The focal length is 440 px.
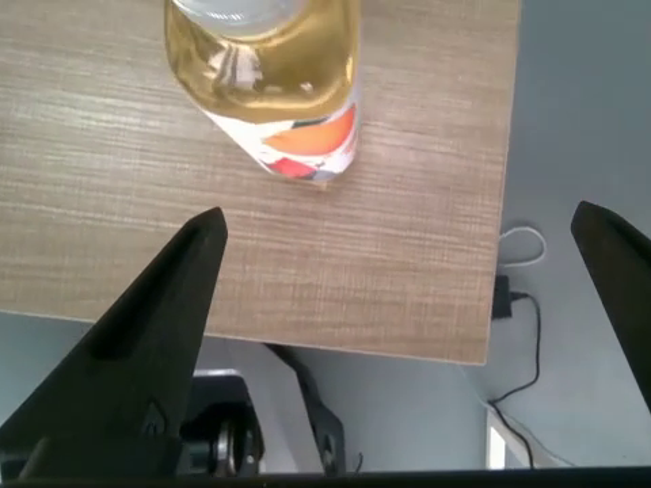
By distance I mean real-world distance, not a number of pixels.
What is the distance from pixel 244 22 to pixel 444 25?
0.611 feet

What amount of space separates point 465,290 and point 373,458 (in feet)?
2.826

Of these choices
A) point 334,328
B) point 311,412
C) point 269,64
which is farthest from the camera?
point 311,412

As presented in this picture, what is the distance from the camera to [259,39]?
132 millimetres

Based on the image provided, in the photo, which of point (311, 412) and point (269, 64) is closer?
point (269, 64)

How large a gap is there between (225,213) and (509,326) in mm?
905

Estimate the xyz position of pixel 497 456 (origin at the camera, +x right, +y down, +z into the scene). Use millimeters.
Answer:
(392, 485, 976)

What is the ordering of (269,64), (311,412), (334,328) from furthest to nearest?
(311,412) → (334,328) → (269,64)

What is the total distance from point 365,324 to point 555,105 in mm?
924

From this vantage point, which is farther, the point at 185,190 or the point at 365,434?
the point at 365,434

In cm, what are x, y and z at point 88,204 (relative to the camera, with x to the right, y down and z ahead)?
(-13.7, -2.3, 26.9)

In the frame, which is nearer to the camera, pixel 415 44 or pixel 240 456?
pixel 415 44

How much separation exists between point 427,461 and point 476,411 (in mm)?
160

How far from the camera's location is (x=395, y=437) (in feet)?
3.267

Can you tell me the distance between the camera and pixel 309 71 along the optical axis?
14.3 cm

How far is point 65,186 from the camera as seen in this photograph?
10.61 inches

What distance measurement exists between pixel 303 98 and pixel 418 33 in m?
0.155

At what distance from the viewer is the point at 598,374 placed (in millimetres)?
958

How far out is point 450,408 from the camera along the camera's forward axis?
99.4cm

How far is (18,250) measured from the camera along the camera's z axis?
0.884ft

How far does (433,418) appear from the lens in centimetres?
99.4

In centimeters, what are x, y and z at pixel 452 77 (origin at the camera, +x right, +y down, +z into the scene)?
(7.9, -10.3, 26.7)

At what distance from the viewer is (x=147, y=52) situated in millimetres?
270
